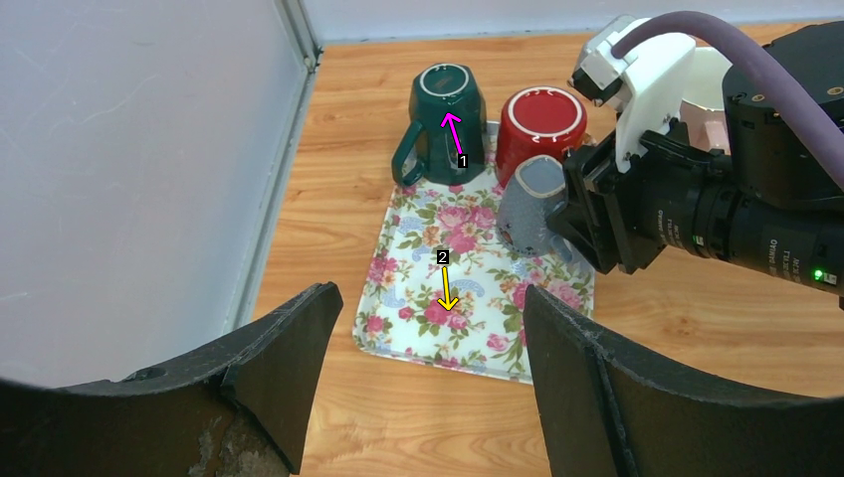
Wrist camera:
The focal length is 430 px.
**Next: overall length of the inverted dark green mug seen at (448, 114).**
12.4 cm

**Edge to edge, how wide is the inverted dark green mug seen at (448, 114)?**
8.0 cm

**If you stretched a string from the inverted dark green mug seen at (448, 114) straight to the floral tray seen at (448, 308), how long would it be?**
18.5 cm

